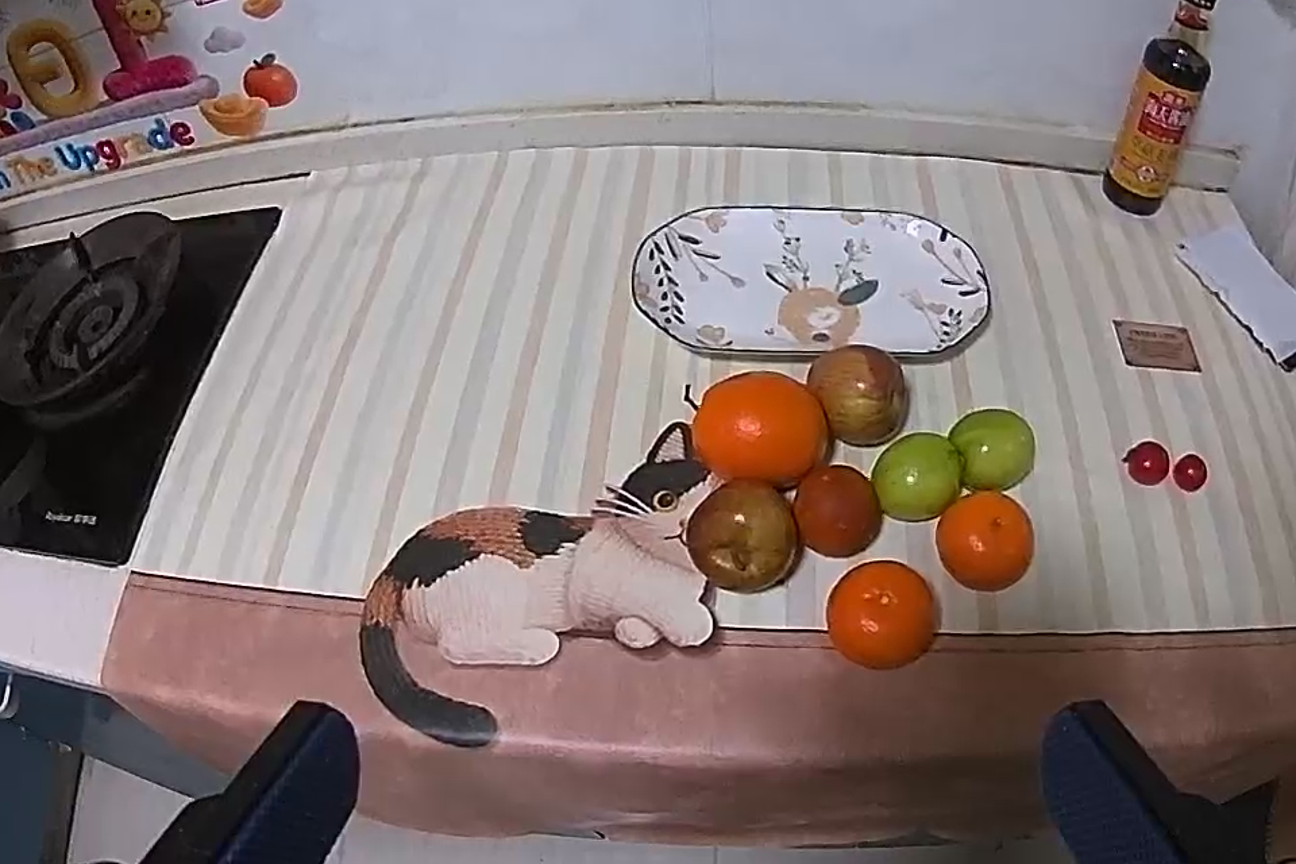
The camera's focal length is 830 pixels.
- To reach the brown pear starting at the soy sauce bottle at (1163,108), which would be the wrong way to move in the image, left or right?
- right
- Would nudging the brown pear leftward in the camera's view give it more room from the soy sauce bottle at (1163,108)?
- yes
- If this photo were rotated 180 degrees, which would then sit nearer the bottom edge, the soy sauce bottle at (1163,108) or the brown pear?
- the soy sauce bottle
